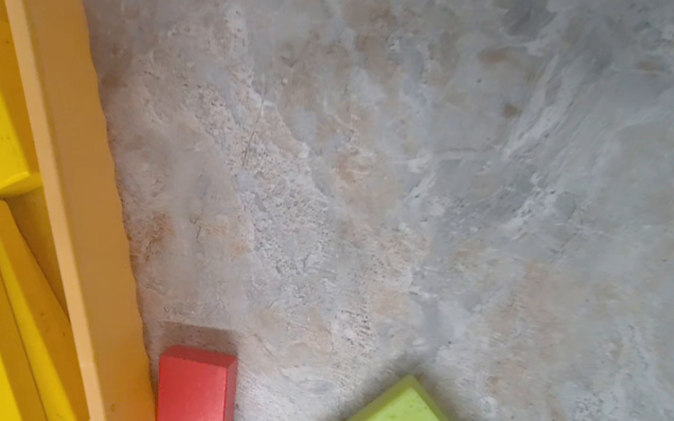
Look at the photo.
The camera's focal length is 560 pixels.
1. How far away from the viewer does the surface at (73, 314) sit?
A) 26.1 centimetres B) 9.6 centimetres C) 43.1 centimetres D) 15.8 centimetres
D
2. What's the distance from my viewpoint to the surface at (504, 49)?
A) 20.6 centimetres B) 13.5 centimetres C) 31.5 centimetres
A
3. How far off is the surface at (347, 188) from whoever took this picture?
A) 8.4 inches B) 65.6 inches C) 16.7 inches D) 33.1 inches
A
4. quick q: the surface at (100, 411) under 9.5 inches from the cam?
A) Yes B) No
A
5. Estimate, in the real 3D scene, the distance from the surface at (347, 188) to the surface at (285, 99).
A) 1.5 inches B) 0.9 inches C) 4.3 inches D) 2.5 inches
A
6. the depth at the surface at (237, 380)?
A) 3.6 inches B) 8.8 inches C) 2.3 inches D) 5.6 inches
B
